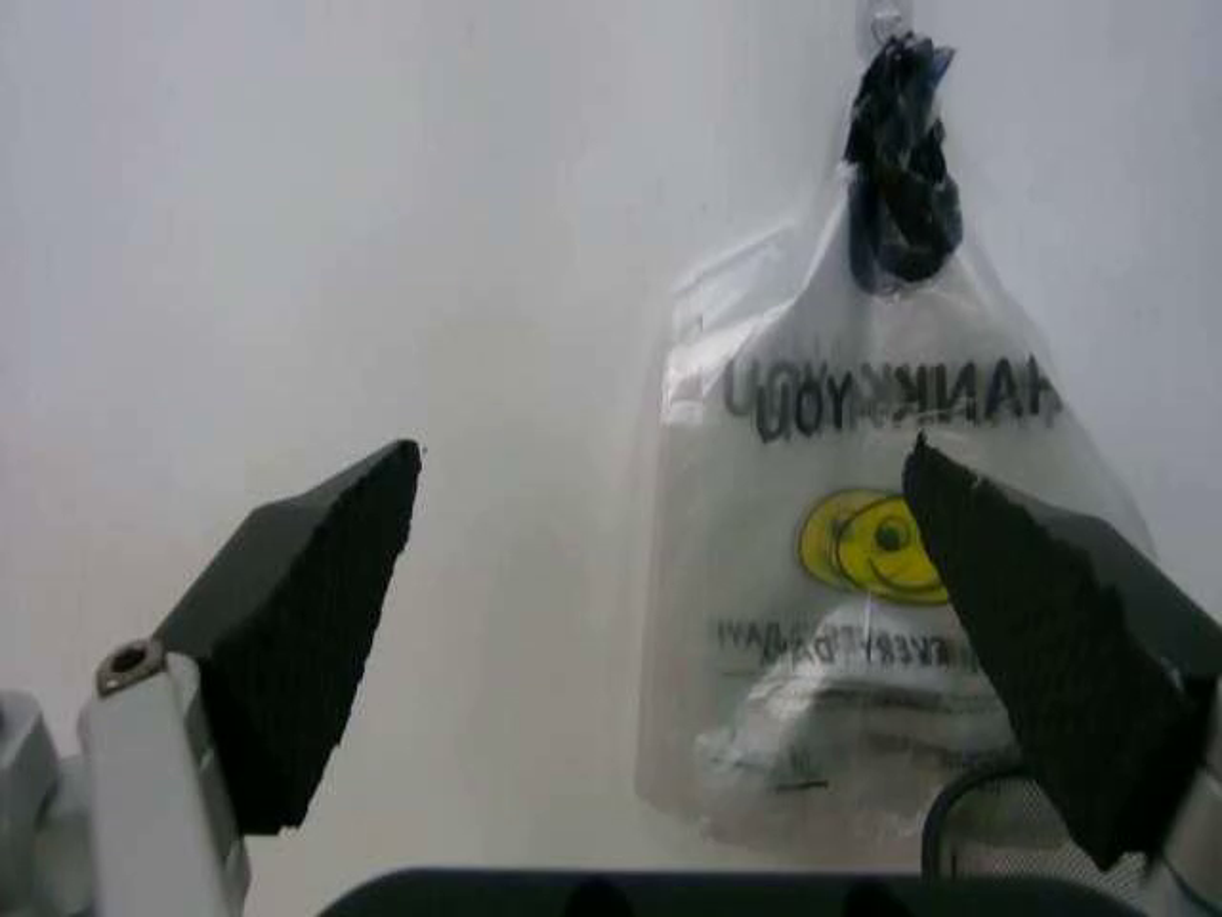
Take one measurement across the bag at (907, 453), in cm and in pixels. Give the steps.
Real size ~ 30.5 cm
Edges: (662, 437), (1106, 466)
Size in the image = sqrt((1106 - 662)**2 + (466 - 437)**2) = 445 px
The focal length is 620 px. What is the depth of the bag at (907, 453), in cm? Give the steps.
Depth = focal length * real size / size in the image = 620 * 30.5 / 445 = 42.5 cm
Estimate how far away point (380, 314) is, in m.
0.43
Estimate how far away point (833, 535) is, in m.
0.45
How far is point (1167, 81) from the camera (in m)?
0.45
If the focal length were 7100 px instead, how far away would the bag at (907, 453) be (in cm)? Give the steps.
Depth = focal length * real size / size in the image = 7100 * 30.5 / 445 = 486.6 cm
